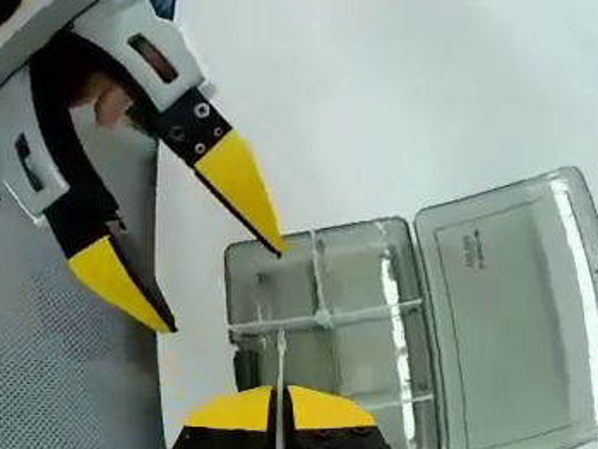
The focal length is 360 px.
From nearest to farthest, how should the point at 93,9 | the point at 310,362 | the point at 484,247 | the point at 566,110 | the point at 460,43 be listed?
the point at 93,9 < the point at 484,247 < the point at 310,362 < the point at 566,110 < the point at 460,43

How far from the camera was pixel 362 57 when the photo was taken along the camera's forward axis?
322 mm

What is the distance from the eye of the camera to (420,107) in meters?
0.292

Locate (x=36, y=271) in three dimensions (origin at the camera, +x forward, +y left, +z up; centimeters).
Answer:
(22.5, 20.2, -3.7)

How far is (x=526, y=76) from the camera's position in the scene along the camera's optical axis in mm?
286

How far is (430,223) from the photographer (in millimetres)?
215

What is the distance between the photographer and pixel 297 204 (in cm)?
28.1

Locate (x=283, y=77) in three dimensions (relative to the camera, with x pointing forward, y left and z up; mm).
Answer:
(329, 13, 142)

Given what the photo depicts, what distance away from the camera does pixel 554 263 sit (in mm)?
177

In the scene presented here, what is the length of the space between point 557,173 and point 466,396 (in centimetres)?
14.5

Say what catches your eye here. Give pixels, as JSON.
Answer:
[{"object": "thin translucent plastic divider", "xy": [281, 350]}]

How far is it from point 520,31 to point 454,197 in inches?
9.40

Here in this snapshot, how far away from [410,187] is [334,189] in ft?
0.193

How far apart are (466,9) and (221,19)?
0.292 metres

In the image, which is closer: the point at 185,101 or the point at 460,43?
the point at 185,101

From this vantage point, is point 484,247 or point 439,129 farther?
point 439,129

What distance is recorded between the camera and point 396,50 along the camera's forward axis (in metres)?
0.319

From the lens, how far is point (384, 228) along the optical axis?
22.1cm
